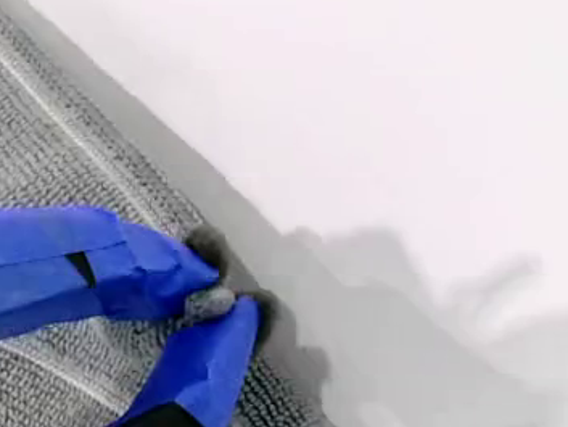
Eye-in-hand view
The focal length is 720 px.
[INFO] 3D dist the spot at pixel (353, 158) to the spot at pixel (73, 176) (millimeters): 63
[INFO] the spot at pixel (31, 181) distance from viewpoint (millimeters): 165
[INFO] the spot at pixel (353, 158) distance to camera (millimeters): 152
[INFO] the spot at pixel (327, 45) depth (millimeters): 150
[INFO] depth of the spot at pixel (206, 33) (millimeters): 160
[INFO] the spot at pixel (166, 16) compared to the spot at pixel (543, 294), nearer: spot at pixel (543, 294)
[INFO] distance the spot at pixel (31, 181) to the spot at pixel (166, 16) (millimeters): 48
